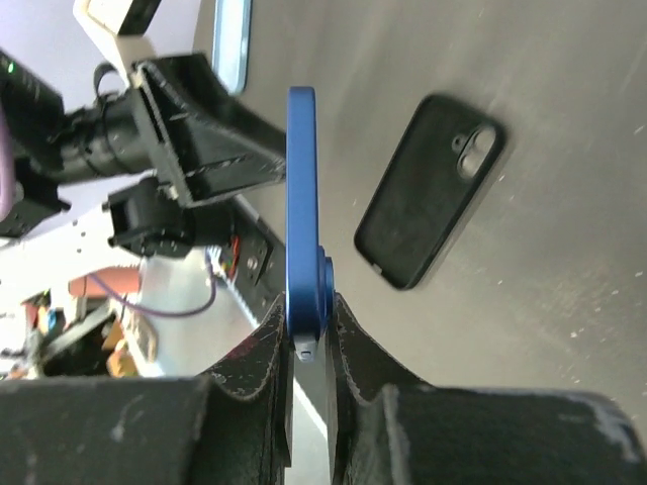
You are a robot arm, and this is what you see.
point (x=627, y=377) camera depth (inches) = 8.9
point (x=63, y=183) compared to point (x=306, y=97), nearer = point (x=306, y=97)
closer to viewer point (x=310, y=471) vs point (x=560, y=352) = point (x=560, y=352)
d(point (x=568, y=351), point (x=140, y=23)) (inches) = 14.2
